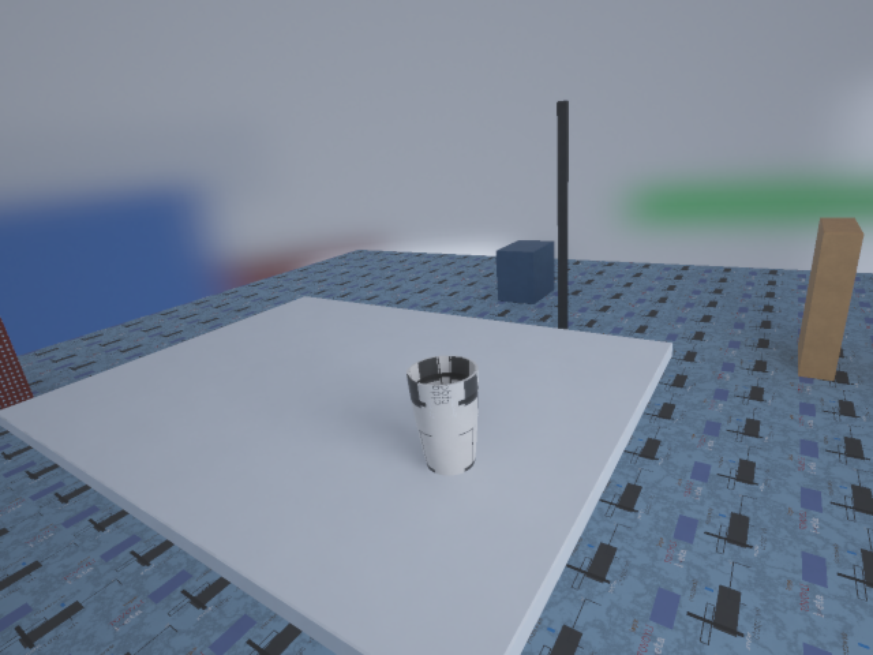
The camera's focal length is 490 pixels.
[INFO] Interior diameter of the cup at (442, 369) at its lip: 8 cm
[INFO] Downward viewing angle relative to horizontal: 20°
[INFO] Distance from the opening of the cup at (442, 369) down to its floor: 13 cm
